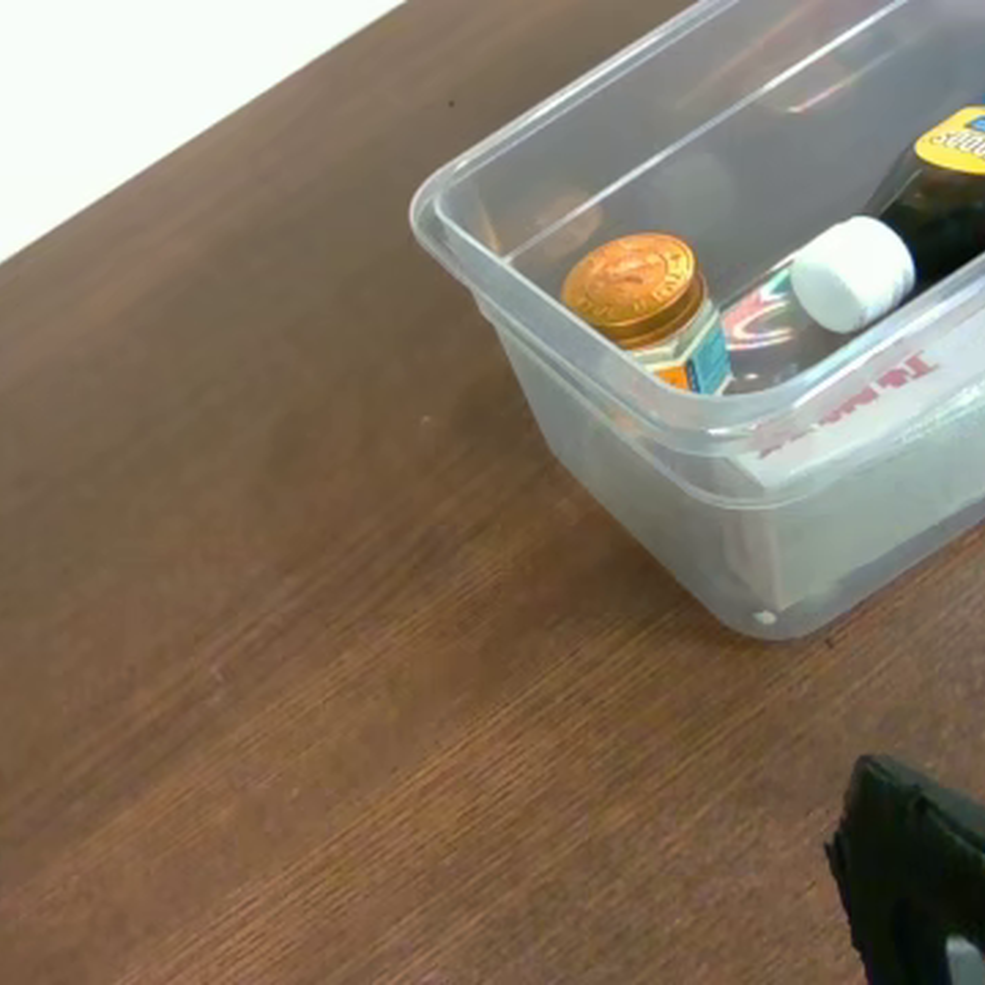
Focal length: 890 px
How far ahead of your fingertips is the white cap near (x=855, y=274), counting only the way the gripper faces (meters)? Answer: 0.190 m
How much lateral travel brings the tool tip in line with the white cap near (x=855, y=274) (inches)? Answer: 5.1 in to the right
